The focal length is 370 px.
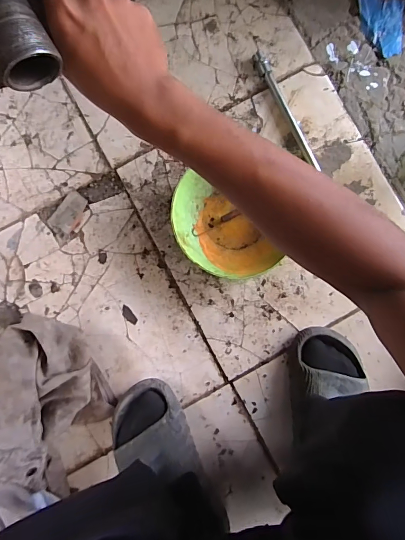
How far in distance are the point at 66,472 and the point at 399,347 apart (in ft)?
1.93

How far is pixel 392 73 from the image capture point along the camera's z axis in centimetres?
58.8

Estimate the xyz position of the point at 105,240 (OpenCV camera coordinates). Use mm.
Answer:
(-164, -53, 633)

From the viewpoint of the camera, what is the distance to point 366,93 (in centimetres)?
59.1

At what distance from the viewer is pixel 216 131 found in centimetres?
28.0

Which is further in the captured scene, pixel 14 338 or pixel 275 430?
pixel 275 430

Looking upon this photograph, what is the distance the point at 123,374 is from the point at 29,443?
0.492 feet

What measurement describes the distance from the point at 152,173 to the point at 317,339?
1.258 feet

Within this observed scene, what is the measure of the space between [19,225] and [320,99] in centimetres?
56.3

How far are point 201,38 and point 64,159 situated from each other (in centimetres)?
31.7

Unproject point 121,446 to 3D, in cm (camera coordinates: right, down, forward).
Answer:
(-11.7, 25.7, 58.9)

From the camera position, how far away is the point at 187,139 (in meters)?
0.28

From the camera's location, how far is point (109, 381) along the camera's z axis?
634 mm

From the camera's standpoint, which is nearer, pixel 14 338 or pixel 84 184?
pixel 14 338

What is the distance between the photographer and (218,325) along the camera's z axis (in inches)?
24.49

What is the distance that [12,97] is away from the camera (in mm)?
618

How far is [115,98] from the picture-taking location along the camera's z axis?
0.28 metres

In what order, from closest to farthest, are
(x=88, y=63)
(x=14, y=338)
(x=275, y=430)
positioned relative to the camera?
(x=88, y=63) < (x=14, y=338) < (x=275, y=430)

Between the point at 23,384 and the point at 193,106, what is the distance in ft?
1.50

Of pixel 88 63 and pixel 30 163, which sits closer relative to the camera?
pixel 88 63

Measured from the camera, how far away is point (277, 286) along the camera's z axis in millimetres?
613

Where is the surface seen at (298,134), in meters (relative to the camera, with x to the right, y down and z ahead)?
(0.164, -0.230, 0.585)

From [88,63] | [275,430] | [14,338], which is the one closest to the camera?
[88,63]
